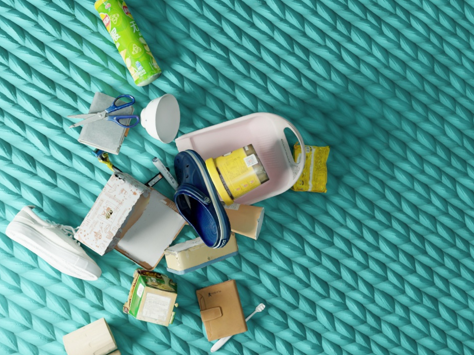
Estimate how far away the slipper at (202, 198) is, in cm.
107.2
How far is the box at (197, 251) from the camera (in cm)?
111.3
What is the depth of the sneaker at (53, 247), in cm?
108.3
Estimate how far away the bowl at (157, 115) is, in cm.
111.7
